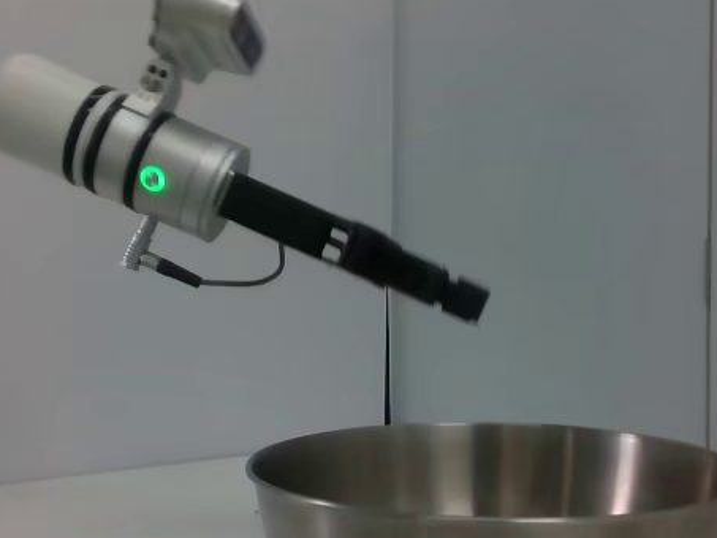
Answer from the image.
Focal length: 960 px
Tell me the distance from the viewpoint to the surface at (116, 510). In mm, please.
725 millimetres
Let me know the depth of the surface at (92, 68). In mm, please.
816 millimetres
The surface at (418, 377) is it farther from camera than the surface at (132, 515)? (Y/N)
Y
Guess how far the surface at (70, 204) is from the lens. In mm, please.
810 millimetres
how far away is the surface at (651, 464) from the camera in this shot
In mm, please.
503 millimetres
